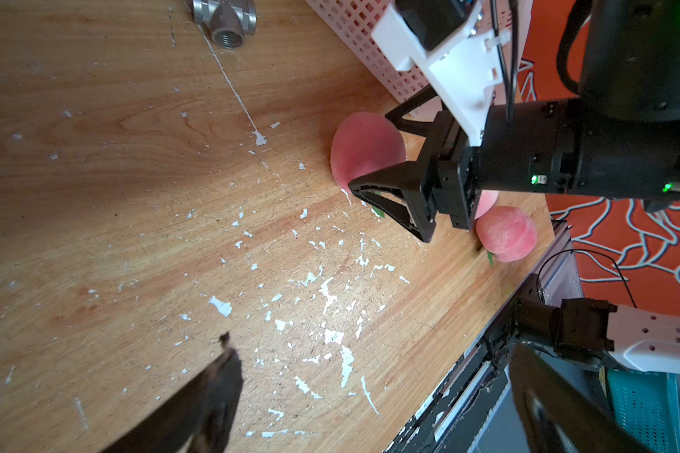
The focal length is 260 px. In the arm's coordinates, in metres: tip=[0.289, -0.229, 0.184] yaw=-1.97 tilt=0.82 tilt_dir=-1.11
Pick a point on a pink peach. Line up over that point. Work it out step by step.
Pink peach: pixel (365, 132)
Where the gripper would land: (262, 296)
Offset right in the image ≈ 0.069 m
Offset up in the image ≈ 0.137 m
Image right, in the arm's axes = (cos(yaw), sin(yaw)) = (cos(-1.97), sin(-1.97)) = (-0.389, -0.921)
Image up, in the arm's axes = (-sin(yaw), cos(yaw)) = (0.921, -0.389)
Move = offset right · image right + offset up · image up = 0.069 · (-0.389, -0.921) + 0.137 · (0.921, -0.389) = (0.099, -0.117) m
Target = tip + move = (0.289, -0.229) + (0.099, -0.117) = (0.388, -0.346) m
Length of the move = √(0.099² + (-0.117)²) = 0.153 m
Already lined up (within 0.02 m)? 0.153 ≥ 0.02, so no
